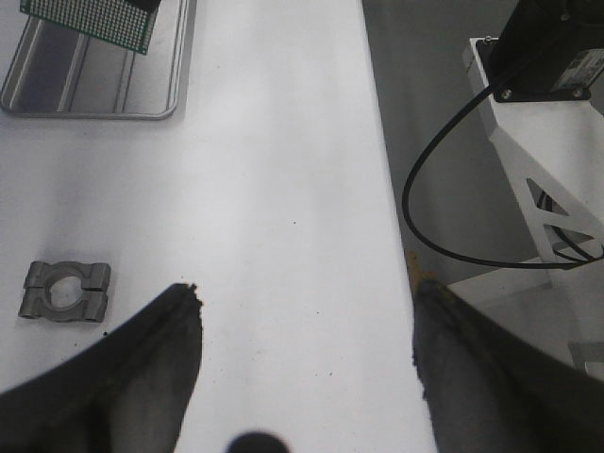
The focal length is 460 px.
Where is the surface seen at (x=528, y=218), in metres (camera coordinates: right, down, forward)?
(0.240, 0.014, 0.497)

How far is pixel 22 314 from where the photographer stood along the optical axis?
0.995 feet

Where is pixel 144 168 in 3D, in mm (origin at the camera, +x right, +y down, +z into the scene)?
(-129, -30, 378)

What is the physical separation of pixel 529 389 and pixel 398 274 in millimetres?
284

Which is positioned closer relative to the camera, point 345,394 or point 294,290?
point 345,394

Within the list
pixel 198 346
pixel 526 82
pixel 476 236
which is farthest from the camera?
pixel 476 236

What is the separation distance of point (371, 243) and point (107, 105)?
0.26 m

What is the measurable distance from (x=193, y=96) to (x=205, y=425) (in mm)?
271

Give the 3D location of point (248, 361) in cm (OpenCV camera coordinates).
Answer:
(-3.6, 10.4, 31.0)

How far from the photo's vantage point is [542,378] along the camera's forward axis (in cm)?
7.1

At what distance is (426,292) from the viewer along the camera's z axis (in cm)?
10.7

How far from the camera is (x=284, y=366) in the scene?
1.018 feet

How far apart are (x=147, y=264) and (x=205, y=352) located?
7.8cm

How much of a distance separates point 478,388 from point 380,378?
0.24m

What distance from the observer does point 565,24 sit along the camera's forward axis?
14.41 inches

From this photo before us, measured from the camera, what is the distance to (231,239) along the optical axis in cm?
35.3

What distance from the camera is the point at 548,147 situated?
17.01 inches

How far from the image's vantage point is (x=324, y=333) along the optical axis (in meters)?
0.32

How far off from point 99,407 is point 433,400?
6.8cm

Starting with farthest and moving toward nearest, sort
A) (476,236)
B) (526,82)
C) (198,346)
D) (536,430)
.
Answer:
(476,236) > (526,82) > (198,346) > (536,430)

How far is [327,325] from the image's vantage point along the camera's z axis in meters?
0.33

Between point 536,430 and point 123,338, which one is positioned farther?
point 123,338

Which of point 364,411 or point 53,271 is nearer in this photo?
point 364,411
